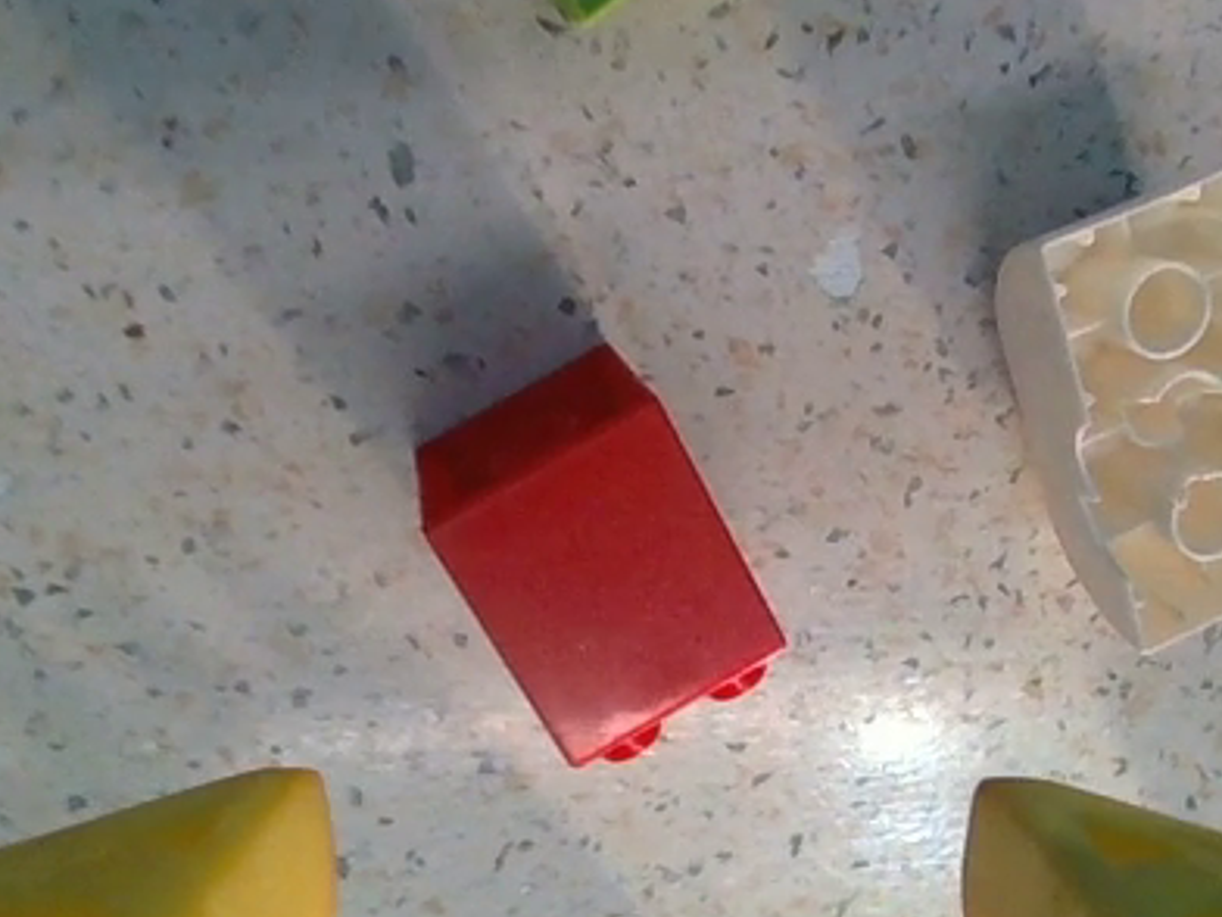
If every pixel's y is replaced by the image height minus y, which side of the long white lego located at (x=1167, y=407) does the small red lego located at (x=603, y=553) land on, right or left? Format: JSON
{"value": "left"}
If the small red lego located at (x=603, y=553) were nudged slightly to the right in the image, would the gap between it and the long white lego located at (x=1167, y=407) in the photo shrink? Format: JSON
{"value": "yes"}
